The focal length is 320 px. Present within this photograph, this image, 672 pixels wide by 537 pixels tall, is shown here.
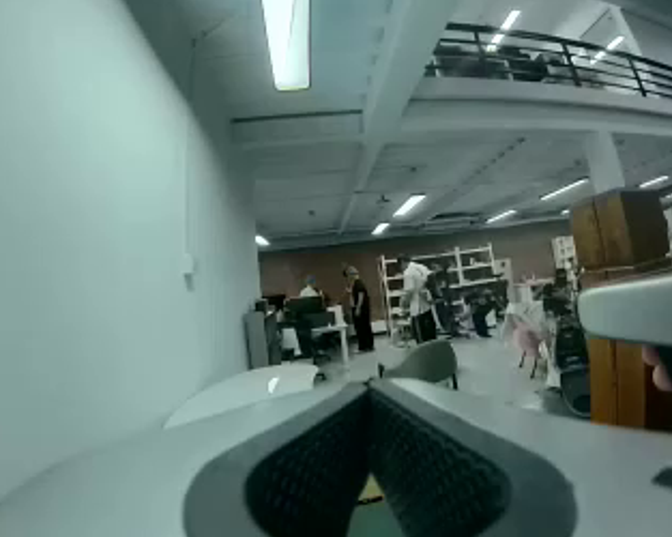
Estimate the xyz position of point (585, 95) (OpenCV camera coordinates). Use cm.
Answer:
(256.5, -172.6, 249.7)

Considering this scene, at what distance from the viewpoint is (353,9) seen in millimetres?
1382

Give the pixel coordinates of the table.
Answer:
(263,398)

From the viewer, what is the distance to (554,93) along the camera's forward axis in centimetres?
246.4

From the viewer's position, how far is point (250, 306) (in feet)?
9.105

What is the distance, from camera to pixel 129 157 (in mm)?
963

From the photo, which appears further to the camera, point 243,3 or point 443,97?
point 443,97

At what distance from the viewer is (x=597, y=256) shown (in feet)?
1.870

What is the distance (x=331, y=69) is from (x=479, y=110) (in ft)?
4.714

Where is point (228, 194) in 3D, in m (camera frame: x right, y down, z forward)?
(-0.795, -0.530, 2.303)

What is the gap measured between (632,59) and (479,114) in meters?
3.257

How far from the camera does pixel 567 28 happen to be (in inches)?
140.51

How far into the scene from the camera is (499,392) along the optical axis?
10.437 feet

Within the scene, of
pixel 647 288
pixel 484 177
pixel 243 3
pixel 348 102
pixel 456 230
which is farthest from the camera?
pixel 456 230

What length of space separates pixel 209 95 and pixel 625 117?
13.922ft

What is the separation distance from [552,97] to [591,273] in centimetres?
291.4

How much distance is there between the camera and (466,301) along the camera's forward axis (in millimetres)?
5549

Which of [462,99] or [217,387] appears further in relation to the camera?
[462,99]
